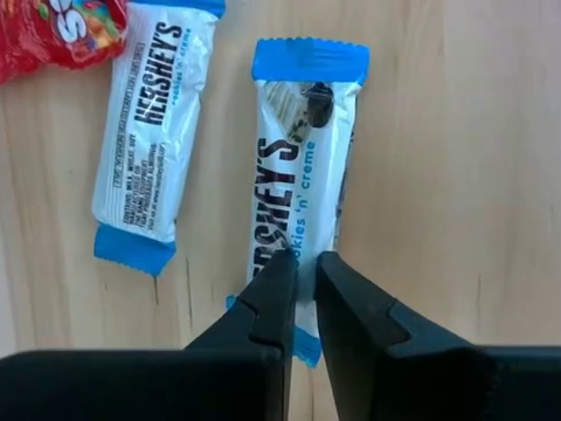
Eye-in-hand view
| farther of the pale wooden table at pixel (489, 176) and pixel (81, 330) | Pixel (81, 330) |
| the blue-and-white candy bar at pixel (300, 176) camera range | 0.10 metres |
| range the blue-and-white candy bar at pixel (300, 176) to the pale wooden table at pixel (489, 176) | 0.05 metres |
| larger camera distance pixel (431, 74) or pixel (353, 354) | Pixel (431, 74) |
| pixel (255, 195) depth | 0.11 metres |
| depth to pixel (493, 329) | 0.11 metres |
